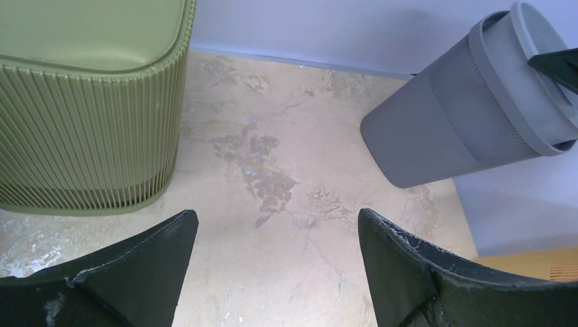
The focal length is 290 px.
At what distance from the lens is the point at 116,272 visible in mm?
74

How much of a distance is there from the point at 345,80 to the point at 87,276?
0.712 metres

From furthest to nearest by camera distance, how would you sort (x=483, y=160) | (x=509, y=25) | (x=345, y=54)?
1. (x=345, y=54)
2. (x=483, y=160)
3. (x=509, y=25)

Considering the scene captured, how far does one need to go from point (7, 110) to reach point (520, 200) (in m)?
0.883

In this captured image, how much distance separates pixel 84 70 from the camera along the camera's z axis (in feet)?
0.534

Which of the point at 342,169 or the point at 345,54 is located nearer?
the point at 342,169

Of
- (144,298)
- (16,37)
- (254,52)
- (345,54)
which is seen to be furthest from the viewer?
(345,54)

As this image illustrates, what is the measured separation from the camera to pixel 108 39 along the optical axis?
0.569ft

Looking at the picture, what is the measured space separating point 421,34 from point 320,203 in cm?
46.8

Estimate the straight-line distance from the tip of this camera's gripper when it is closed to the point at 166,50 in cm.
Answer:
12.9

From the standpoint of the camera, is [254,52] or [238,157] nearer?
[238,157]

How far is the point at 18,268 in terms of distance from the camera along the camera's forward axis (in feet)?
1.133

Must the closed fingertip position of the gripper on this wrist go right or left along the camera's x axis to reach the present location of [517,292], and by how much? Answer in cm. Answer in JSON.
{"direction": "right", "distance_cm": 4.5}

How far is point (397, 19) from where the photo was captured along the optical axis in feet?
2.012

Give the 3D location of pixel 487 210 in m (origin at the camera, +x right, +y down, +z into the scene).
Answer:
(0.498, 0.113, 0.746)

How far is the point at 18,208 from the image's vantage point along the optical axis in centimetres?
35.1

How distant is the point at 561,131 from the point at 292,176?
0.412 meters

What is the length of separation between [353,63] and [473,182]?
44.5cm

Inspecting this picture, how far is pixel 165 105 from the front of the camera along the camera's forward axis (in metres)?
0.227

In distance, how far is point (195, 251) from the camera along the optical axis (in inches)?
17.36

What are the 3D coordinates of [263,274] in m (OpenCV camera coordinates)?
(-0.048, 0.175, 0.476)

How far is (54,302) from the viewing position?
54mm

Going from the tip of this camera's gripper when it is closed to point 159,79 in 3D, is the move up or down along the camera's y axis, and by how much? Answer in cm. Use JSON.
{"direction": "up", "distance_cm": 8.0}

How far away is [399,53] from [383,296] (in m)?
0.752

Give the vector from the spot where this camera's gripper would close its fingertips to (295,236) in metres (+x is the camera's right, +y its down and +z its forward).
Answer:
(0.012, 0.101, 0.375)

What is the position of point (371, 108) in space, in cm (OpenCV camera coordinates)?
(19.3, -14.3, 72.5)

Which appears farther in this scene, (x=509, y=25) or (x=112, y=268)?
(x=509, y=25)
